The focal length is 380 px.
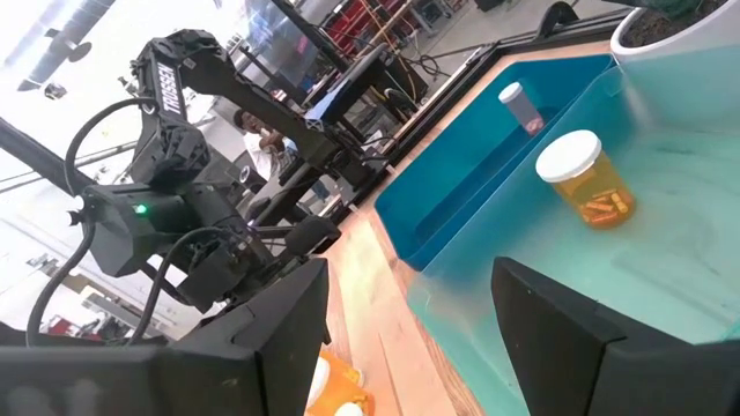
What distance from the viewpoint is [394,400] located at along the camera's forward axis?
32.5 cm

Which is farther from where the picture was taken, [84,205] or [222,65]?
[222,65]

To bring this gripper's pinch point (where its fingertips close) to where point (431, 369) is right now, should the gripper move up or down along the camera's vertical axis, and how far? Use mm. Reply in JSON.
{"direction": "down", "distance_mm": 116}

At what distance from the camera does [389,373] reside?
35.5cm

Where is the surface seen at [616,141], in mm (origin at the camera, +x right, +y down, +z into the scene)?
(214, -62, 327)

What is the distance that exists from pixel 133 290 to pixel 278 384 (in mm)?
4212

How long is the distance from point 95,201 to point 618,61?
0.440 meters

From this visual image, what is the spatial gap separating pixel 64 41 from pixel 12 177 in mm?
1351

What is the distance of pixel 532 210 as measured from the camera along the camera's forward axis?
1.086 ft

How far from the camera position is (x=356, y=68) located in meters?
1.370

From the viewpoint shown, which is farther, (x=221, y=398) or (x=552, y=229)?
(x=552, y=229)

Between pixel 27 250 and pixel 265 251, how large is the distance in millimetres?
4362

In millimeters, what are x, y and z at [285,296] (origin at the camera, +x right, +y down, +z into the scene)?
(-19, 18, 79)

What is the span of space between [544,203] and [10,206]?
4.650 meters

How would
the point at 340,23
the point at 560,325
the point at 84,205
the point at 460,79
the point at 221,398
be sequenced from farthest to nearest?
the point at 340,23
the point at 460,79
the point at 84,205
the point at 560,325
the point at 221,398

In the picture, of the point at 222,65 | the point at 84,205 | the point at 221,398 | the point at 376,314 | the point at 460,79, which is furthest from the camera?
the point at 460,79

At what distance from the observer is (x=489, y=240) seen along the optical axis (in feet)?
1.091

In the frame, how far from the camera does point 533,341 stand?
0.269ft

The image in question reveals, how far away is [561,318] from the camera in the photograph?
71 mm

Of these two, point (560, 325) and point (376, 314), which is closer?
point (560, 325)

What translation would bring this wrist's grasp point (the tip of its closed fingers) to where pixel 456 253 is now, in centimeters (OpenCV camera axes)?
(6.1, 1.8, 21.8)

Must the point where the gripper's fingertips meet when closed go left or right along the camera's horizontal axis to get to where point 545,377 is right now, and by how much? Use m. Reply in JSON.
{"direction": "right", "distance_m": 0.025}

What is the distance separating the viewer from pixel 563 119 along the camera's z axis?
0.307 m

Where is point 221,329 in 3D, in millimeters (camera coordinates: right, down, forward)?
(-27, 20, 64)

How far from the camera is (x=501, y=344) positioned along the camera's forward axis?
28.4 centimetres

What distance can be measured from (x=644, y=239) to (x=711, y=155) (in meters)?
0.079

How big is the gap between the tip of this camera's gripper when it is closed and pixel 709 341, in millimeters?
193
